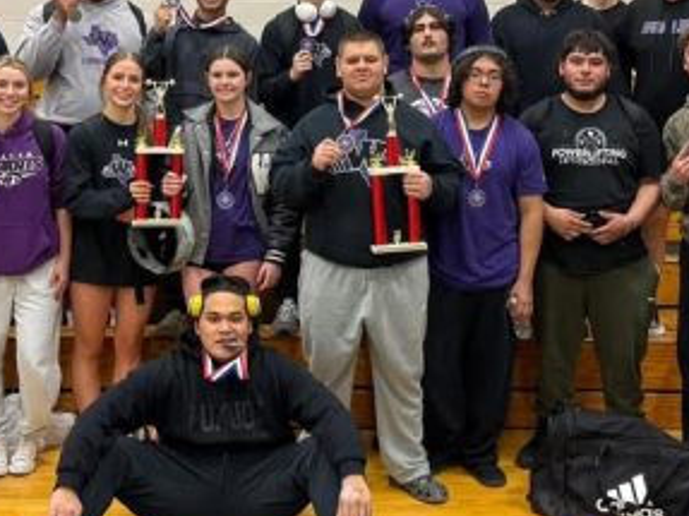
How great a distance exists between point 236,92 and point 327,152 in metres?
0.60

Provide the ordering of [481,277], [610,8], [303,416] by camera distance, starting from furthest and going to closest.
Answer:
1. [610,8]
2. [481,277]
3. [303,416]

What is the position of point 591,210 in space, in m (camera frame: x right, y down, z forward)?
(0.94, -0.18, 4.69)

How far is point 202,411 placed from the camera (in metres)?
3.85

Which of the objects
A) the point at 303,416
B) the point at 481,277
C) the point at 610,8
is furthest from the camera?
the point at 610,8

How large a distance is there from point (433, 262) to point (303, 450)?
42.7 inches

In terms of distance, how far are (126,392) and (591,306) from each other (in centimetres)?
198

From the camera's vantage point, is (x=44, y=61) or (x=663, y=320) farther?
(x=663, y=320)

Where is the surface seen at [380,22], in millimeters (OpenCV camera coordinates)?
(153, -1008, 5216)

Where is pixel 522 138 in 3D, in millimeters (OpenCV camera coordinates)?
(667, -452, 4620)

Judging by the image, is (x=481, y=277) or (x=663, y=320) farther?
(x=663, y=320)

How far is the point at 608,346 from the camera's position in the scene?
15.8 ft

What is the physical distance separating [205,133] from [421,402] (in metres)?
1.29

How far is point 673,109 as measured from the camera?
5.27 m

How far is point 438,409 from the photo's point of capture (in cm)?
471

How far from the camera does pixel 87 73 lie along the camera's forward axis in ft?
16.3

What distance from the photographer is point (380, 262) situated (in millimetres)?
4319

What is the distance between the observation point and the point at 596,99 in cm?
473

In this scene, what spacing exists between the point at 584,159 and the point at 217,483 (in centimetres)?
190

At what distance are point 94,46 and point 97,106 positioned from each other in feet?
0.81

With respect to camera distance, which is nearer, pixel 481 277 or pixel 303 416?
pixel 303 416

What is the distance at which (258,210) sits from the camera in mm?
4601

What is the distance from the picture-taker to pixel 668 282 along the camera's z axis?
6072 millimetres
